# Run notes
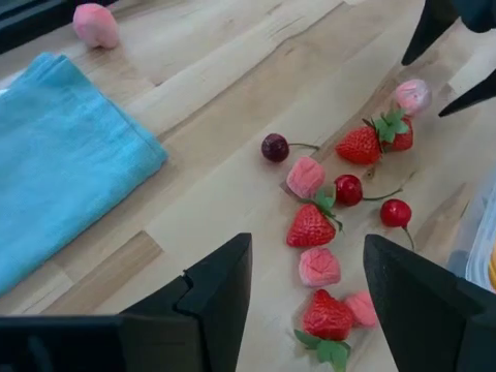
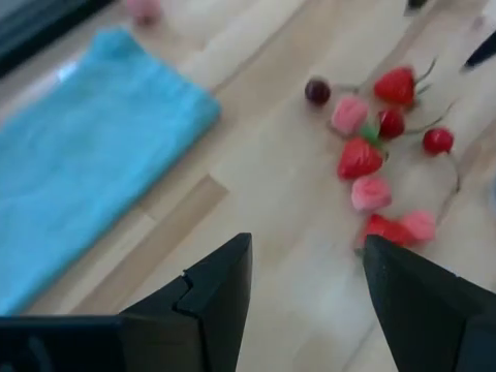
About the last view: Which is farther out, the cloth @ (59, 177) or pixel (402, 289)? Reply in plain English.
The cloth @ (59, 177) is further away.
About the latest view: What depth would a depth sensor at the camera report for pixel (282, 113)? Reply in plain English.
Looks like 291 mm.
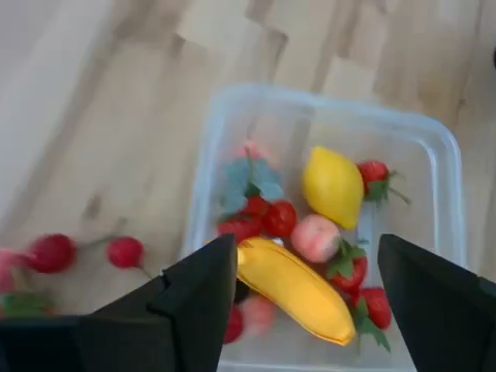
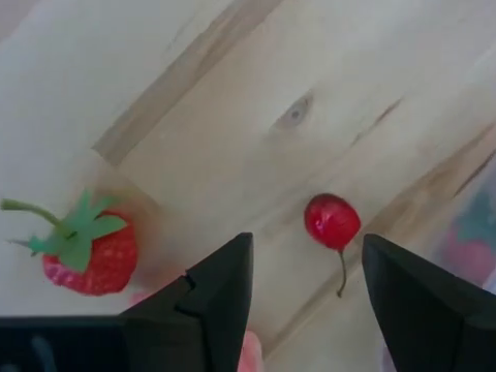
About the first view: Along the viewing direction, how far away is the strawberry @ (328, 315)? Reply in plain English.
It's about 210 mm away.
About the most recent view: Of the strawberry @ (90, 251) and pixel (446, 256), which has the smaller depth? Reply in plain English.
Should be the strawberry @ (90, 251).
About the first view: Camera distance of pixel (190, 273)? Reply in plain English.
About 78 mm from the camera.
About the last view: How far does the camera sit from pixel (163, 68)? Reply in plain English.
Roughly 136 mm.
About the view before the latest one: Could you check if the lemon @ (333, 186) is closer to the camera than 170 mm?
No
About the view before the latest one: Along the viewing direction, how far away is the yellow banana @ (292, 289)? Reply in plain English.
About 213 mm.
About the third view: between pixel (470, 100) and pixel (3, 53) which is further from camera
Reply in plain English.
Pixel (470, 100) sits farther back.
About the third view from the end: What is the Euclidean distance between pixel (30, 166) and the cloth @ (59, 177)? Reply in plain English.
It comes to 24 mm.
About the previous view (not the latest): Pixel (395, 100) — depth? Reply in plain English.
That's 300 mm.
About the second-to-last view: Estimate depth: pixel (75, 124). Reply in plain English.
Roughly 256 mm.
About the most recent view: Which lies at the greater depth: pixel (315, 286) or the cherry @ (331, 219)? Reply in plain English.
Pixel (315, 286), it's more distant.
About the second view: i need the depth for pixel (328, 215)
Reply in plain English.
Estimated at 259 mm.
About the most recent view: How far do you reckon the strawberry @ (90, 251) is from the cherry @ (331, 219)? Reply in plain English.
approx 92 mm
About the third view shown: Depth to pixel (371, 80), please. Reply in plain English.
Roughly 302 mm from the viewpoint.
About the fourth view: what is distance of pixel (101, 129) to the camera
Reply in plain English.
Looks like 139 mm.
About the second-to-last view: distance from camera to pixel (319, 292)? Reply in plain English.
Close to 213 mm.
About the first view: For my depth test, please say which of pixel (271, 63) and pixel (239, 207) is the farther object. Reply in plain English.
pixel (271, 63)
